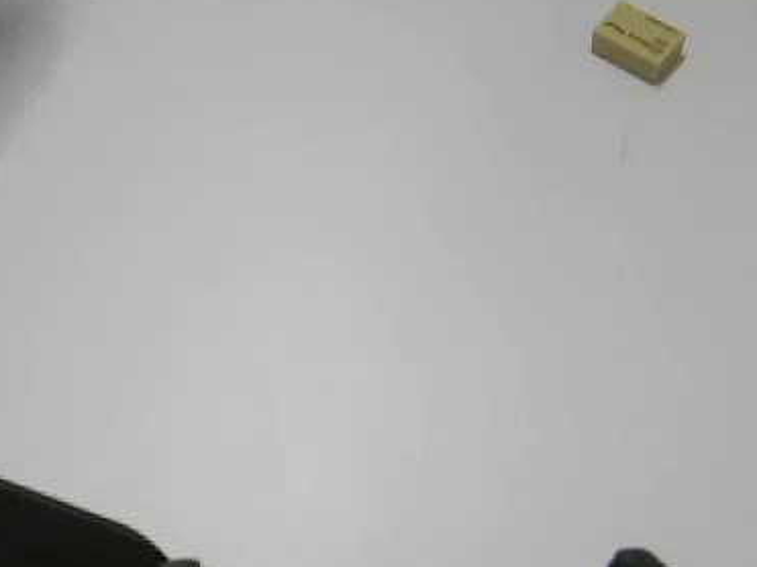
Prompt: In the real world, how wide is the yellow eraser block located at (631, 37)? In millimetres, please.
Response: 22

